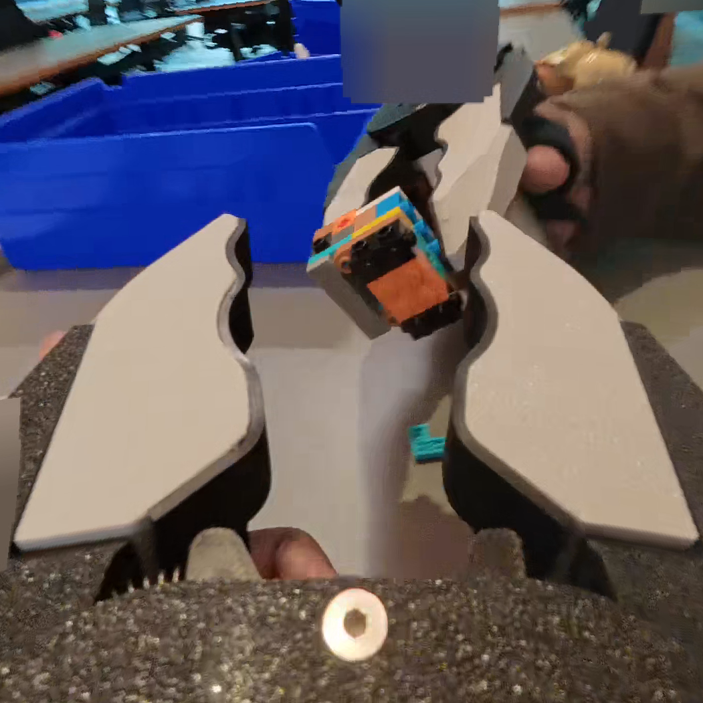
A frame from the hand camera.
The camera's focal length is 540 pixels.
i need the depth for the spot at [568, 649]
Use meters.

0.053 meters.

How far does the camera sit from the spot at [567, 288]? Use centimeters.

9.8 centimeters.

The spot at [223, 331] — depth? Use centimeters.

9.1 centimeters.

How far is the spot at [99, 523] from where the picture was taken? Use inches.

2.7 inches.

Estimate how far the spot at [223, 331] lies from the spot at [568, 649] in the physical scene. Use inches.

2.5 inches.

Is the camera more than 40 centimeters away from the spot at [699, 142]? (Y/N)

N.

